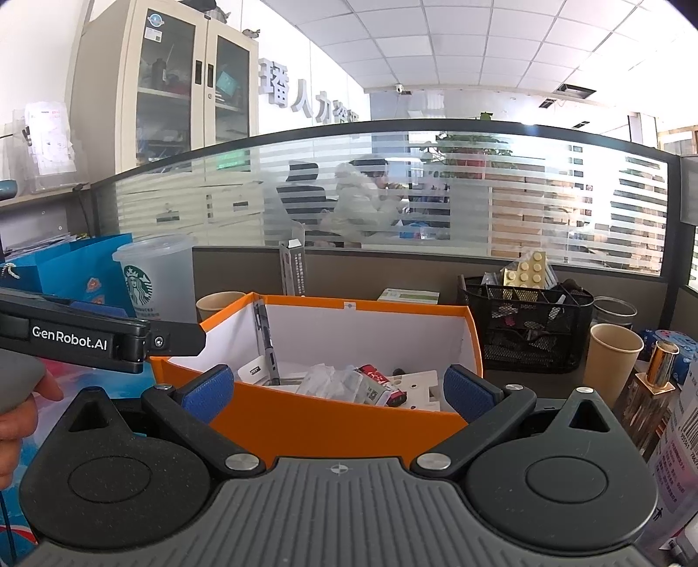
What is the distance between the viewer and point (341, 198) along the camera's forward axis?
21.19 inches

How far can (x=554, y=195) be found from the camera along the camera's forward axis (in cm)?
40.5

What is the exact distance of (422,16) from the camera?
2082 mm

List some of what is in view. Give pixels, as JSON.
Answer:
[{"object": "black mesh organizer", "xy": [528, 327]}]

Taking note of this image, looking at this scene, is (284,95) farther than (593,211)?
Yes

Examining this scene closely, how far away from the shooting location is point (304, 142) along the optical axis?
530 millimetres

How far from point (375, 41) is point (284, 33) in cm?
107.8

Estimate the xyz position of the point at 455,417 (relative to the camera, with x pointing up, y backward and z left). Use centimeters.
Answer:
(-8.0, -18.3, -7.4)

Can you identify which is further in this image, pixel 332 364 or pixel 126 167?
pixel 126 167

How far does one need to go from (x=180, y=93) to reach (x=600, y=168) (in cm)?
129.8

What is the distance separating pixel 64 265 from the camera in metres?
0.42

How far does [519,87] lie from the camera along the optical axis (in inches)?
138.87

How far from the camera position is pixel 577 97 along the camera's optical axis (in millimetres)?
3185

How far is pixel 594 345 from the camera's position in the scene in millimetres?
279

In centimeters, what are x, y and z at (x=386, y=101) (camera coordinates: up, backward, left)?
(292.0, -441.8, -77.7)

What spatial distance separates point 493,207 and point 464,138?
0.12 metres

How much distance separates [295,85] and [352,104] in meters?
1.67

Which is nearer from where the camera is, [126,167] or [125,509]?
[125,509]
